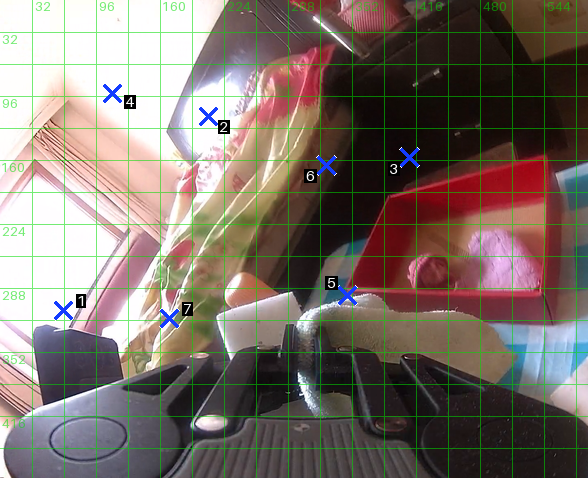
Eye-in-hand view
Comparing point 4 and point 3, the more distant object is point 4.
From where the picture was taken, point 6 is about 774mm away.
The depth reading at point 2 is 1641mm.
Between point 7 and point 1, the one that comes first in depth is point 7.
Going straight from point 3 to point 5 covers 582mm.
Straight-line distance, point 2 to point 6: 1171mm.
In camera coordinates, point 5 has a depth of 525mm.
